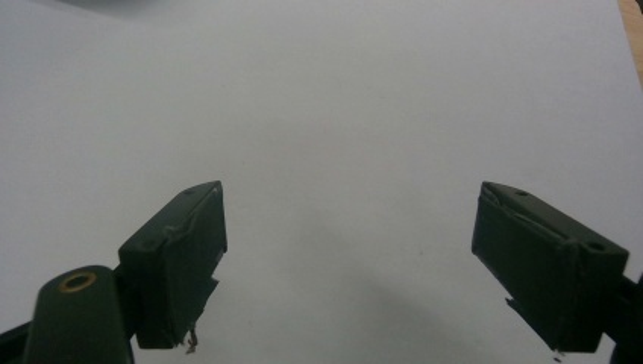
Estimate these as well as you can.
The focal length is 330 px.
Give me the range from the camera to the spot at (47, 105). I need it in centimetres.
It's about 17.1 cm away.
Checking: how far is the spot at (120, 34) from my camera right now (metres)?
It's roughly 0.206 m from the lens.
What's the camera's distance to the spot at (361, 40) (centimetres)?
Estimated at 22.4 cm.
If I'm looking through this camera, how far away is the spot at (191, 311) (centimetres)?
The depth is 7.4 cm.
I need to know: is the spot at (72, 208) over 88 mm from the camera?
yep
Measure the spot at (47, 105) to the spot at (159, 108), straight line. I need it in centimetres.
roughly 5.6 cm
